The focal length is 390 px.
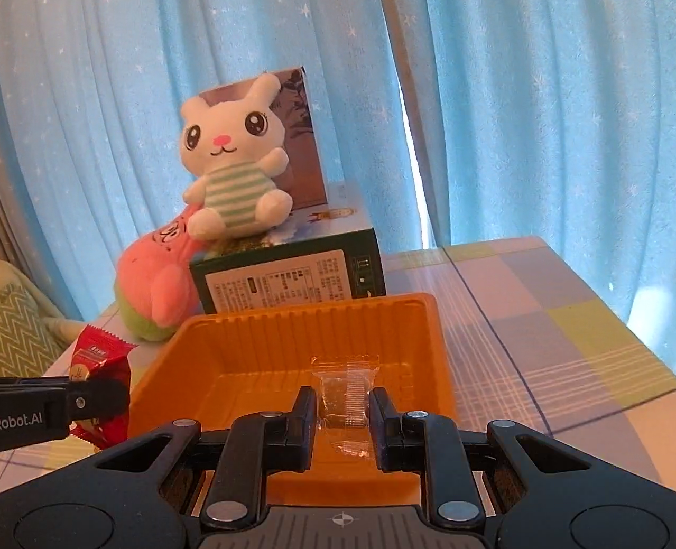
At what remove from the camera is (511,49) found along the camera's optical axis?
525mm

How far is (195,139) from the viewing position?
0.40 m

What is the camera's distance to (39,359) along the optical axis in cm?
88.9

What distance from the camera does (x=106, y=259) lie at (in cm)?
104.8

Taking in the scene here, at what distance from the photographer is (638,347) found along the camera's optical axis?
0.32m

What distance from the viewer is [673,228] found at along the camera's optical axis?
0.56 m

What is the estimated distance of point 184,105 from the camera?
432mm

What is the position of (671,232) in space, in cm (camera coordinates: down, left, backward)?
(-9.5, -64.0, -56.0)

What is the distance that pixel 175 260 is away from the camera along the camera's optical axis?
0.50m

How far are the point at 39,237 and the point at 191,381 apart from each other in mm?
1156

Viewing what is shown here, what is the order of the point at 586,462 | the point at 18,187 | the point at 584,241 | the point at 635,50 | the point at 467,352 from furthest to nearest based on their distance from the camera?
the point at 18,187, the point at 584,241, the point at 635,50, the point at 467,352, the point at 586,462

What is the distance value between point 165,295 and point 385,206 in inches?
14.68

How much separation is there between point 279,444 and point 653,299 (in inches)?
33.41

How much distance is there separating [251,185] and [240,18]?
0.45m

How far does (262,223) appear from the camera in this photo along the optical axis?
1.347ft

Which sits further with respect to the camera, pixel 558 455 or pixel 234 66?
pixel 234 66

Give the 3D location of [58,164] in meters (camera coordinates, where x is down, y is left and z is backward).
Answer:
(-0.342, 0.823, -0.928)

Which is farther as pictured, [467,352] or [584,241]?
[584,241]

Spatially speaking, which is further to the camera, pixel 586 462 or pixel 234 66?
pixel 234 66

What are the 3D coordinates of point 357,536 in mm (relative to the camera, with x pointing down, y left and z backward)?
(38, -3, -49)

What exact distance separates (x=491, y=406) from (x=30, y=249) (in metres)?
1.47

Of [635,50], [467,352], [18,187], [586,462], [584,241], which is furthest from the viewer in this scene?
[18,187]
